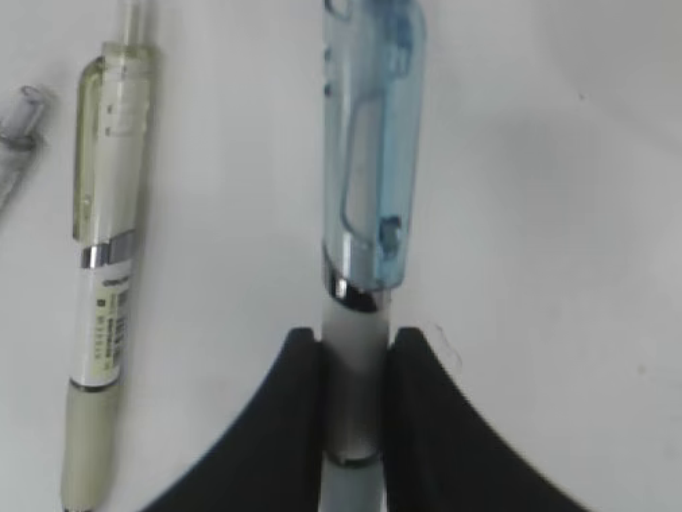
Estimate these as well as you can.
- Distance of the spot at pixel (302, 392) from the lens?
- The camera is 9.4 cm from the spot at pixel (302, 392).
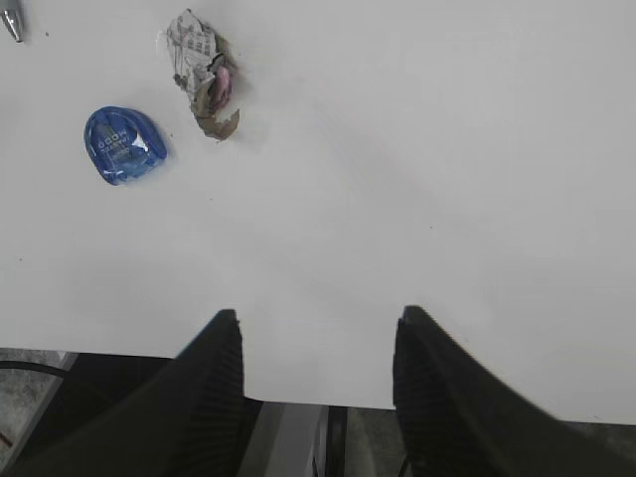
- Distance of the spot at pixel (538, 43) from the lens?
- The camera is 26.1 cm from the spot at pixel (538, 43).
